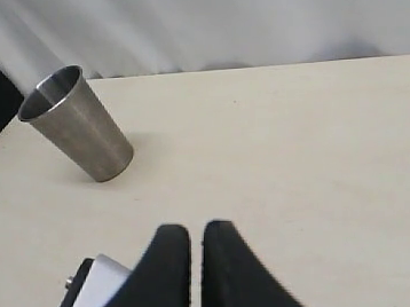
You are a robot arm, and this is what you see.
For the point at (371, 243) versus the cup at (79, 123), closer to the camera is the point at (371, 243).
Of the two, the point at (31, 266) and the point at (3, 91), the one nearest the camera is the point at (31, 266).
As far as I can tell, the point at (166, 183) is 61 centimetres from the camera.
Of the pair the point at (261, 185) and the point at (86, 206), the one farther out is the point at (86, 206).
Seen from the camera, the point at (97, 49) lies at a depth of 82 centimetres.
